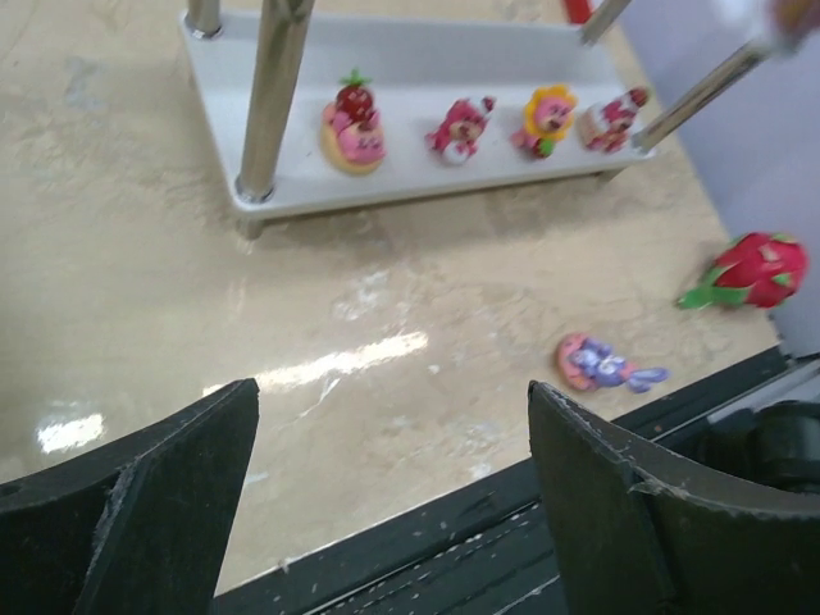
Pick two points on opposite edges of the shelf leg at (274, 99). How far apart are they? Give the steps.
Actual size ~ 2.3 cm
Edge pixels: (251, 96), (290, 102)
Size in the image = sqrt((290 - 251)**2 + (102 - 96)**2) = 39 px
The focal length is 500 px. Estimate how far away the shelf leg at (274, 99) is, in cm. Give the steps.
Distance from the camera = focal length * actual size / size in the image = 500 * 2.3 / 39 = 29.5 cm
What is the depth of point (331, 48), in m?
0.467
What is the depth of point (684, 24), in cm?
75.9
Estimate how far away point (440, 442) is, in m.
0.450
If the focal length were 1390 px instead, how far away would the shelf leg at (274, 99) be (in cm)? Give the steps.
Distance from the camera = focal length * actual size / size in the image = 1390 * 2.3 / 39 = 82.0 cm
